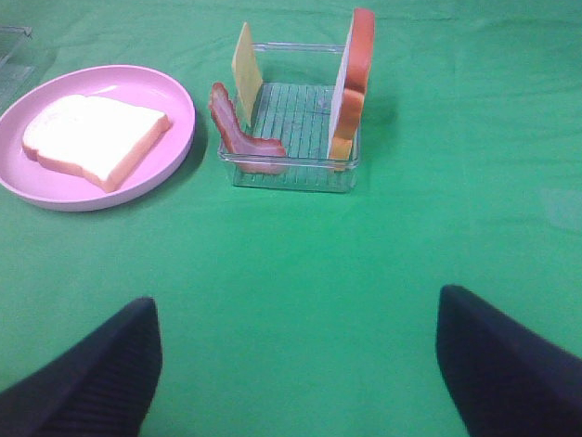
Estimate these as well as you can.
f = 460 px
[INFO] point (x=93, y=203) depth: 427 mm
[INFO] the plate @ (x=171, y=136) depth: 501 mm
[INFO] point (x=87, y=403) depth: 81 mm
[INFO] point (x=117, y=260) depth: 414 mm
[INFO] point (x=84, y=170) depth: 450 mm
